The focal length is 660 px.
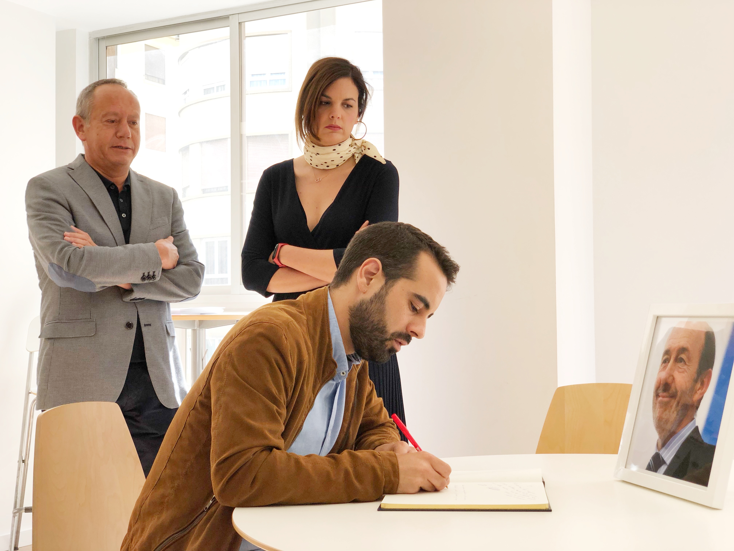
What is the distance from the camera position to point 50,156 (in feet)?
12.2

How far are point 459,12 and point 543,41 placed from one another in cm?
37

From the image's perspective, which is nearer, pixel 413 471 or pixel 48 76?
pixel 413 471

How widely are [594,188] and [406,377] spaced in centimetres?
124

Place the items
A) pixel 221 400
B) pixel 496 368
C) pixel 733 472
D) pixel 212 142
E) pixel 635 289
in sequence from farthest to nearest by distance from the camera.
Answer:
pixel 212 142
pixel 635 289
pixel 496 368
pixel 733 472
pixel 221 400

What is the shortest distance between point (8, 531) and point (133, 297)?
2113 millimetres

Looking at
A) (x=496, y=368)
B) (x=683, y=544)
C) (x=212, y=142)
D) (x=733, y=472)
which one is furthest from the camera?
(x=212, y=142)

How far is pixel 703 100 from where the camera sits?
2773 mm

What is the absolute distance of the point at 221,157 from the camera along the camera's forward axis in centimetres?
441

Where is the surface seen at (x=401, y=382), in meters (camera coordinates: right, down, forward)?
(0.13, 0.41, 2.49)

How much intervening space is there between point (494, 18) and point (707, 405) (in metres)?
1.86

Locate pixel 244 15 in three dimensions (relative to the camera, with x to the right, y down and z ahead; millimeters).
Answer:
(-809, -1712, 4324)

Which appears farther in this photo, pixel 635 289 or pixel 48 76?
pixel 48 76

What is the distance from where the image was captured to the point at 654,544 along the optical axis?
0.82m

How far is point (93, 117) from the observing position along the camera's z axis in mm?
2186

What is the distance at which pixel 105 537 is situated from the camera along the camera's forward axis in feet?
4.38

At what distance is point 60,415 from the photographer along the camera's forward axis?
1303mm

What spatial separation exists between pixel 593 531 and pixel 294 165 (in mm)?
1516

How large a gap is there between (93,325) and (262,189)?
677mm

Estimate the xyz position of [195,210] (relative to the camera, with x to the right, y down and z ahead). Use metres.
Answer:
(-1.18, -0.44, 4.50)

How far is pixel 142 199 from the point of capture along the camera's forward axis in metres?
2.25

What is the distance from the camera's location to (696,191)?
2.78 m

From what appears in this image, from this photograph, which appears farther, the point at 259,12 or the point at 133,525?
the point at 259,12
